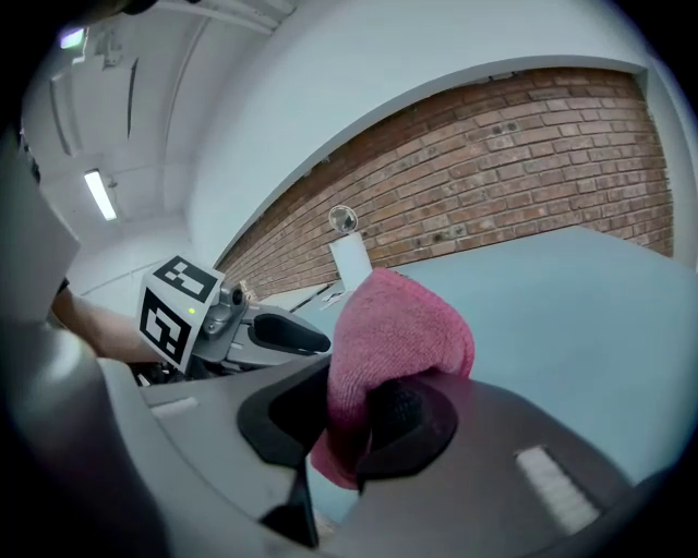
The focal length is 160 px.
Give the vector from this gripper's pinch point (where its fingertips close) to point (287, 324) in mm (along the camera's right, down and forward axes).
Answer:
(-74, 9, 86)

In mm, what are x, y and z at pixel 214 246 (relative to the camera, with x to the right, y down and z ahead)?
(-1865, -378, 1827)

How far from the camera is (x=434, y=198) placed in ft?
1.993

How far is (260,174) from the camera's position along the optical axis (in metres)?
0.912

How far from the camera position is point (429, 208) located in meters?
0.632

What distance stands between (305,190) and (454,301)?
0.982 m

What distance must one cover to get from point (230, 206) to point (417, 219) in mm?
1565

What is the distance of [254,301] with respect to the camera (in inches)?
33.50

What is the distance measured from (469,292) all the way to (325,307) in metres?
0.462

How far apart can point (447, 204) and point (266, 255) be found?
56.24 inches

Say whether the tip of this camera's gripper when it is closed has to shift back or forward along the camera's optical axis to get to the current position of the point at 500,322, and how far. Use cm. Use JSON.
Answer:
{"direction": "forward", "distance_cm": 10.2}

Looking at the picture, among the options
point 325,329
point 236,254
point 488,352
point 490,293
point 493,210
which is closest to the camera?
point 488,352

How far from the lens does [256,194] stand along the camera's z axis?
993mm

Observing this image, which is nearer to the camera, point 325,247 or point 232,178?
point 325,247

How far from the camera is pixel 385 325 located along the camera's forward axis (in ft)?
0.283

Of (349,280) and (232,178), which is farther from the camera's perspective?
(232,178)

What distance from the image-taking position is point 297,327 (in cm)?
19.4

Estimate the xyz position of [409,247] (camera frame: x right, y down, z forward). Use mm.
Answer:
(267, -125, 737)

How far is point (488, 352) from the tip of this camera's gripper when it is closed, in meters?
0.208

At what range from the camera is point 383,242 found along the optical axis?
79.5cm

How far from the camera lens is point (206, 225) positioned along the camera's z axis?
180.7 cm

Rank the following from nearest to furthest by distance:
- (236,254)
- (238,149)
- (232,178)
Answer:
1. (238,149)
2. (232,178)
3. (236,254)

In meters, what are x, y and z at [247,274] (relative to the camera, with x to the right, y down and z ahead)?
(-1.258, -0.008, 1.772)

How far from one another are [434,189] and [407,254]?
31.4cm

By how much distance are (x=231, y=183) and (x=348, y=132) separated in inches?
46.36

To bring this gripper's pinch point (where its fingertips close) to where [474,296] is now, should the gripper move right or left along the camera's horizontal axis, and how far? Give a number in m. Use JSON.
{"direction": "right", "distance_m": 0.270}
